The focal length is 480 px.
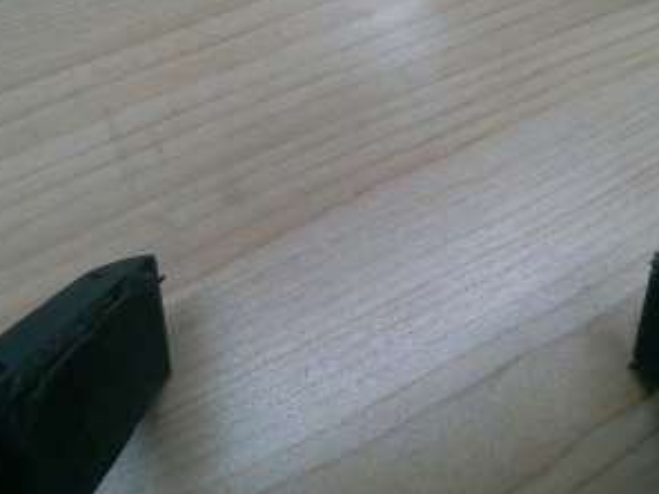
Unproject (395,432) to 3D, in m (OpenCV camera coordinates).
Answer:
(0.012, 0.035, 0.090)

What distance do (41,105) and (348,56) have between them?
8.3 centimetres

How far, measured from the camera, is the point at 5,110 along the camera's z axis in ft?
0.43

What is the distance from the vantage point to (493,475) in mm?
86

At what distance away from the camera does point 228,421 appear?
9.3 cm

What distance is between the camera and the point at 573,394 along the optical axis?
0.09m

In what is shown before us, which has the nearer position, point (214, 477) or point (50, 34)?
point (214, 477)

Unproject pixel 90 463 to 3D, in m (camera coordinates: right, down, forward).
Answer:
(-0.033, 0.030, 0.068)

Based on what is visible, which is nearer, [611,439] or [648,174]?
[611,439]

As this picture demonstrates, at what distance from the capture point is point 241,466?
9.0cm

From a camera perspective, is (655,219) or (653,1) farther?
(653,1)

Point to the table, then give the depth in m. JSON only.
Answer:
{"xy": [346, 145], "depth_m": 0.120}

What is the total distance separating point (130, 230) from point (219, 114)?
1.48 inches

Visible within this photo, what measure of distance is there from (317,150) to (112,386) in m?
0.07

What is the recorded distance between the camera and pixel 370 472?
8.8 centimetres

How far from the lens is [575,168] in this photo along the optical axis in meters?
0.11

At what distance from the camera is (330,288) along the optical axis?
0.10 metres

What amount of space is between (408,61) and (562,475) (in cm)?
10.5
